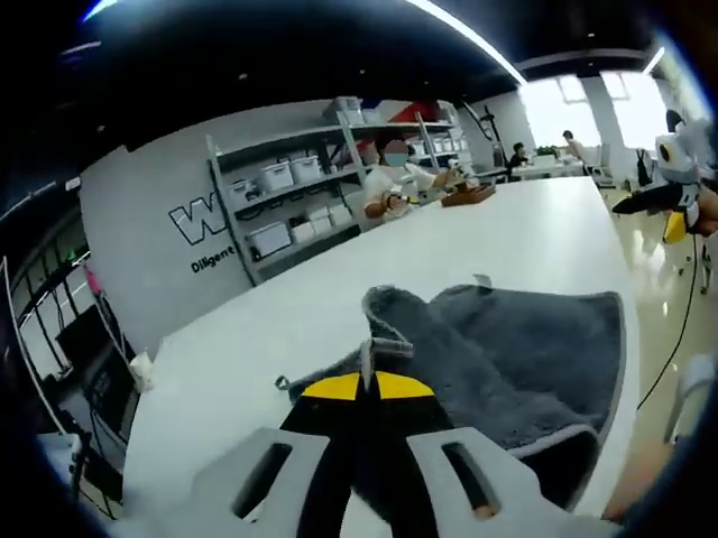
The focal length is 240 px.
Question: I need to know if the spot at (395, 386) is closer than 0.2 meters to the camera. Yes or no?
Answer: Yes

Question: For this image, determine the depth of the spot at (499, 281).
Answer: I'd estimate 0.40 meters.

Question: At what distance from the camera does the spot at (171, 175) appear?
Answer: Around 1.90 meters.

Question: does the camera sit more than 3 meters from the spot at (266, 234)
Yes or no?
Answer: No

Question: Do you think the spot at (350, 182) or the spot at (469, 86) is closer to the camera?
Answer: The closer one is the spot at (350, 182).

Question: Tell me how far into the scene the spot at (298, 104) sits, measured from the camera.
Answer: Estimated at 2.73 meters.

